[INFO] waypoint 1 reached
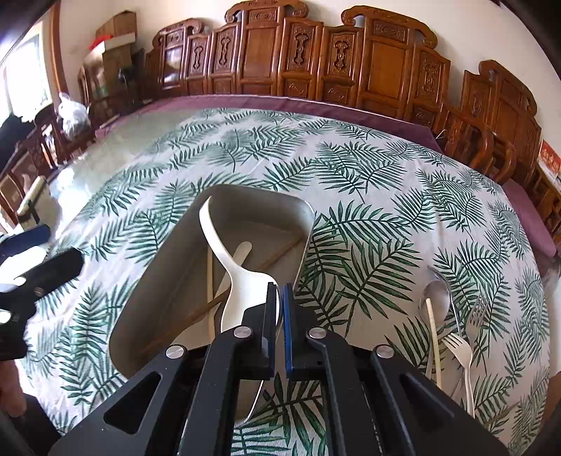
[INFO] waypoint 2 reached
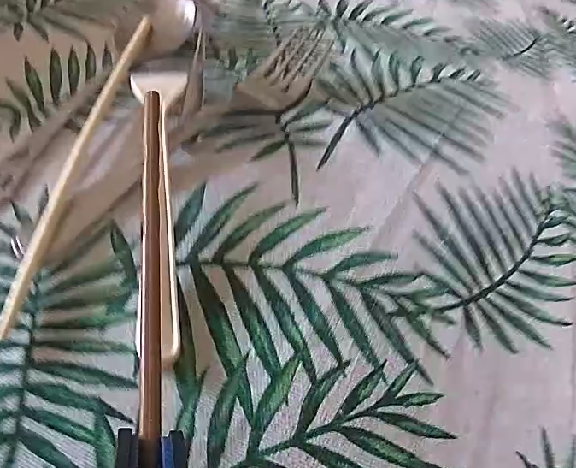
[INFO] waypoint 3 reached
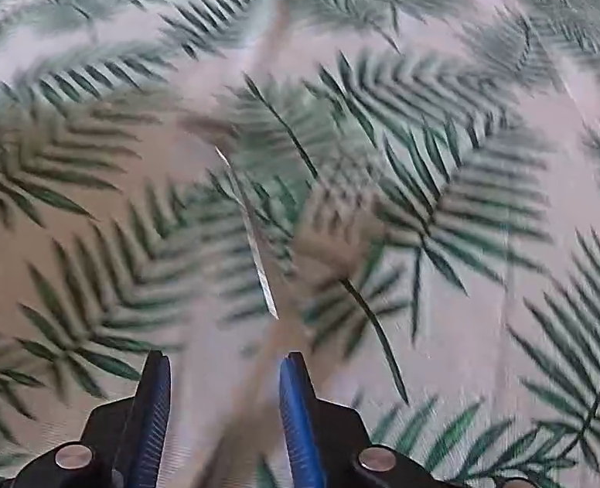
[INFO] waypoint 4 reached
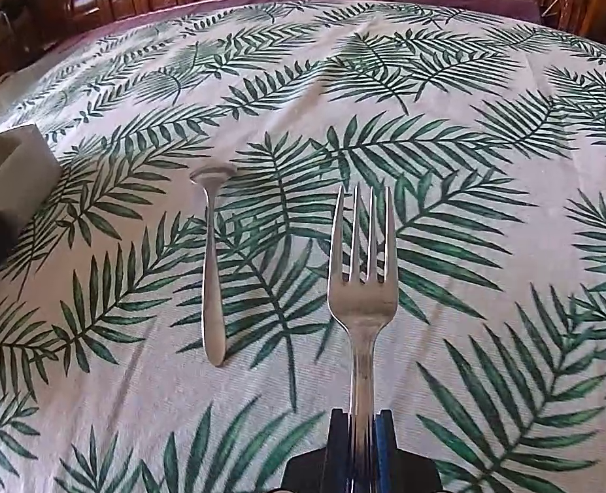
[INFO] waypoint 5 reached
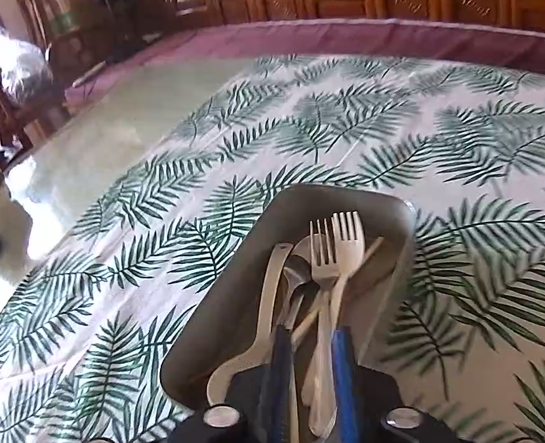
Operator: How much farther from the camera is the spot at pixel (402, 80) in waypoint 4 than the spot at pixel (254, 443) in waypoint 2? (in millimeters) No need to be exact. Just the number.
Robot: 161
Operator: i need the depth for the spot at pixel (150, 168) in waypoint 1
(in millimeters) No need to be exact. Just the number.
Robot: 355
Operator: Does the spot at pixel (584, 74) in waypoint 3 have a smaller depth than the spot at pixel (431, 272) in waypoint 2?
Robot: No
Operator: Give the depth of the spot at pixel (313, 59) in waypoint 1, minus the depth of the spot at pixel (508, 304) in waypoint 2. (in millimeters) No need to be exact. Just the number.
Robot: 656
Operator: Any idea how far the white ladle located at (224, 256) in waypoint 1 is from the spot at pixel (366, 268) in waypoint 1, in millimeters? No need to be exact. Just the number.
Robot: 152
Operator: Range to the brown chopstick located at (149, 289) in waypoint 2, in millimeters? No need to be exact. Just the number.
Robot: 144
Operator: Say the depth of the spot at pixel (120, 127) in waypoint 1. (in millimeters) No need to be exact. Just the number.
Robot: 579
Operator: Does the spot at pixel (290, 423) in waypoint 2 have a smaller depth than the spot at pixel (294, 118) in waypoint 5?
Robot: Yes
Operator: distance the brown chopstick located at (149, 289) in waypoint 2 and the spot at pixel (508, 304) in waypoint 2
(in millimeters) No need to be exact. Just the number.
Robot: 135
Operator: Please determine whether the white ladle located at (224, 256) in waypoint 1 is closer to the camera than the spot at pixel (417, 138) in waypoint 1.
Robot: Yes
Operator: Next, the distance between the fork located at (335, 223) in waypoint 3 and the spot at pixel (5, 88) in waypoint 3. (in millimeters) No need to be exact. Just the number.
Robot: 239
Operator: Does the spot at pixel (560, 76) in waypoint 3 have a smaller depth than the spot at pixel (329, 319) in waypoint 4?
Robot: No
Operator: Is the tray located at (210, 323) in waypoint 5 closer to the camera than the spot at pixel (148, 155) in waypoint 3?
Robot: No
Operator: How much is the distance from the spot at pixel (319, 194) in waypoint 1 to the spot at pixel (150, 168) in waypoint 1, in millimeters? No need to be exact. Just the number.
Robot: 324
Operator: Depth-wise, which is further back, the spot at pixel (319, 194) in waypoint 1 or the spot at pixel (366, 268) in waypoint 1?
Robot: spot at pixel (319, 194) in waypoint 1
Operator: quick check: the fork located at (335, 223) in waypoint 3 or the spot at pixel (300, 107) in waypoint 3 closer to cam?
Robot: fork located at (335, 223) in waypoint 3
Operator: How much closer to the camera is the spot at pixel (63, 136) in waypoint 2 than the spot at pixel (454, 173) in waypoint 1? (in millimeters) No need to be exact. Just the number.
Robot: 160
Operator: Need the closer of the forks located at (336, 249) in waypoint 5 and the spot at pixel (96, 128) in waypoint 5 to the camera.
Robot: forks located at (336, 249) in waypoint 5
